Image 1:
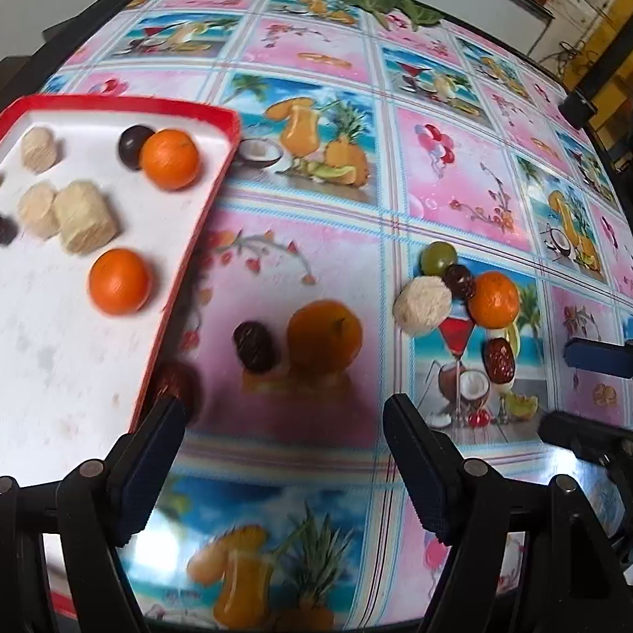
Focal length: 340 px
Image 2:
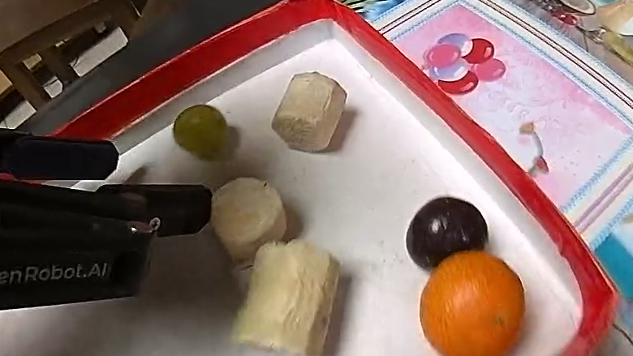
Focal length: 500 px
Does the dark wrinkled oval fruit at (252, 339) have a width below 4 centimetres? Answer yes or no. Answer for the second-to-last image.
Yes.
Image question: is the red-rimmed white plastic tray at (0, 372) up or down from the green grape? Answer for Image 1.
down
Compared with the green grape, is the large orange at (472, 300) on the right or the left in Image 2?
right
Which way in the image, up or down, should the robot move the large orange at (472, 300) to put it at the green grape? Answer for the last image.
up
